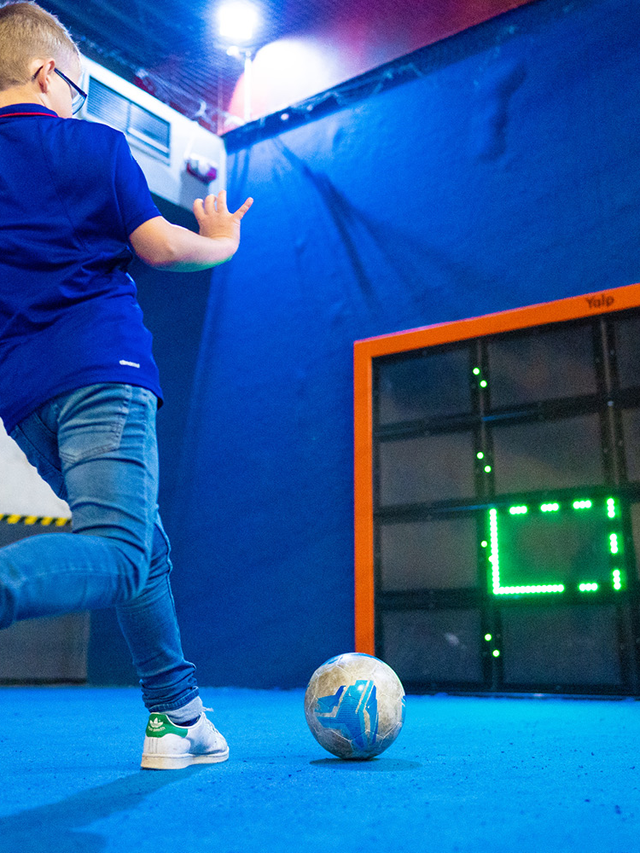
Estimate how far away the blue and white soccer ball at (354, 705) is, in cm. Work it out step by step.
Edge pixels: (354, 652), (354, 758)
True size ≈ 27.0 cm
Size in the image = 758 - 652 = 106 px
Focal length ≈ 840 px
Distance from the camera = focal length * true size / size in the image = 840 * 27.0 / 106 = 214.0 cm
